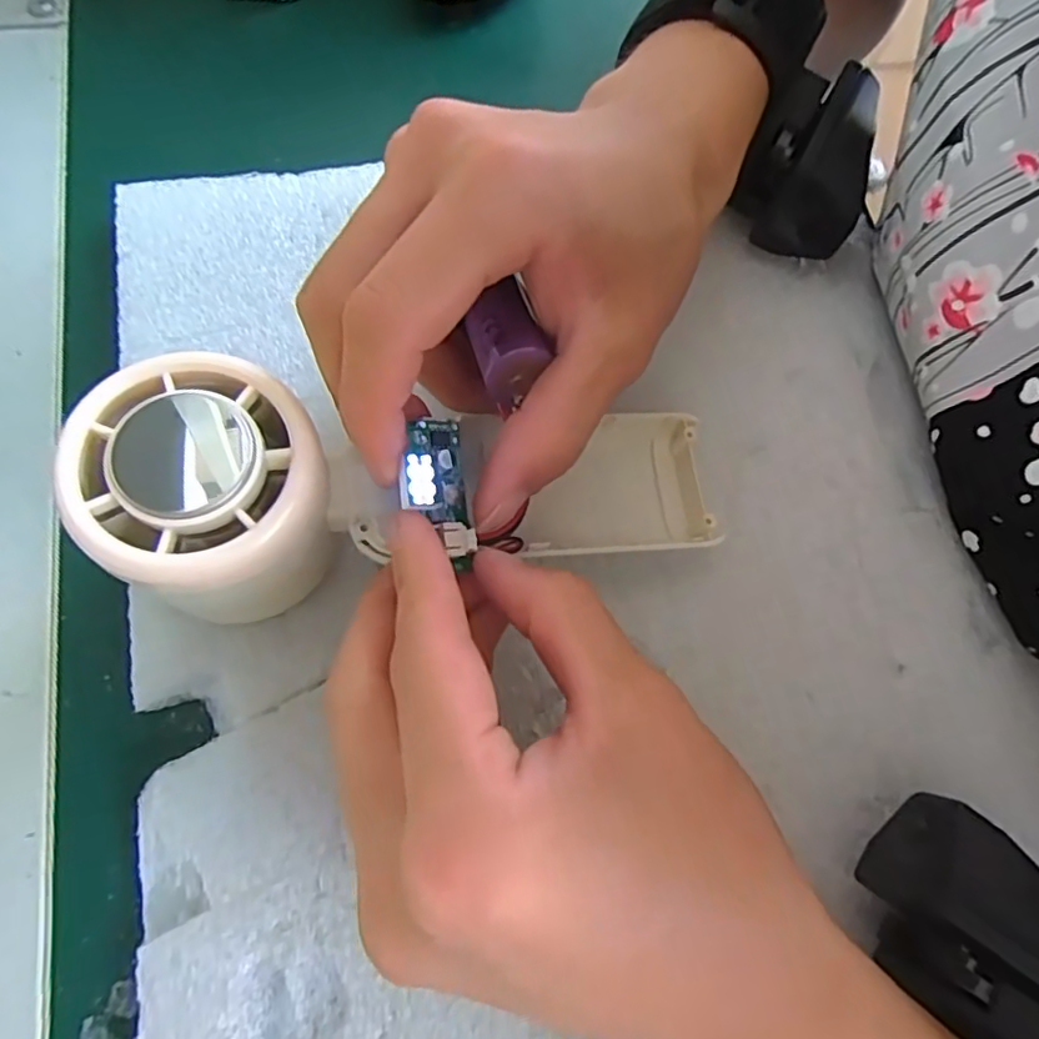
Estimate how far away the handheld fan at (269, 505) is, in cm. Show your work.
Edges: (54, 492), (702, 492)
True size ≈ 17.0 cm
Size in the image = 702 - 54 = 648 px
Focal length ≈ 700 px
Depth = focal length * true size / size in the image = 700 * 17.0 / 648 = 18.4 cm
